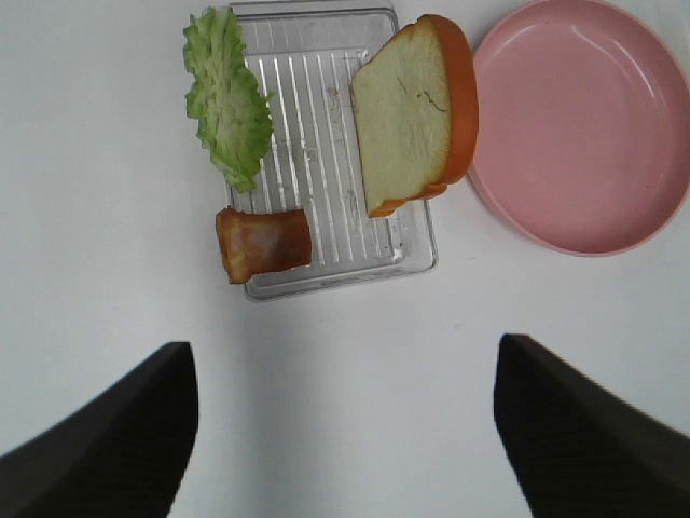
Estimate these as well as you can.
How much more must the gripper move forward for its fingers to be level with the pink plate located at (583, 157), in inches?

roughly 13.3 in

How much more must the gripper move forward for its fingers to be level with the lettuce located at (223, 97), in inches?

roughly 9.9 in

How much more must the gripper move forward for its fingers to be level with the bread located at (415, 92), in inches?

roughly 8.7 in

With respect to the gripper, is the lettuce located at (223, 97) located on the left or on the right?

left

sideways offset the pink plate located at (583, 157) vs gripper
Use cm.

right: 20.7 cm

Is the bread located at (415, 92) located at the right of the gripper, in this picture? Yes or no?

yes

